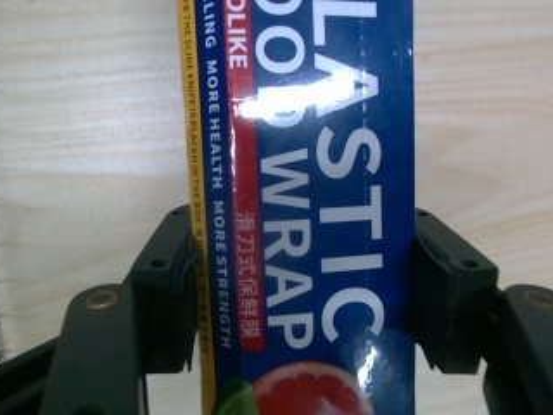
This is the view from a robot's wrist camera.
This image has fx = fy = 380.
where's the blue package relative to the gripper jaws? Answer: The blue package is between the two black gripper jaws.
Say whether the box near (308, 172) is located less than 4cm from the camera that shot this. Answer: No
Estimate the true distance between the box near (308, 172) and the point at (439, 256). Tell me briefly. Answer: Straight-line distance, the box near (308, 172) to the point at (439, 256): 3.2cm.
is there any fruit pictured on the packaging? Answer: Yes, there is
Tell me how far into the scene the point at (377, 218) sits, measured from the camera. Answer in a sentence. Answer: From the look of it, the point at (377, 218) is 8.1cm from the camera.
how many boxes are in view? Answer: Just one
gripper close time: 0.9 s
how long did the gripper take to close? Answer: 0.9 s
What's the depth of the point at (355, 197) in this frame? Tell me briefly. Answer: Measured from the camera, the point at (355, 197) is 7.9cm away.
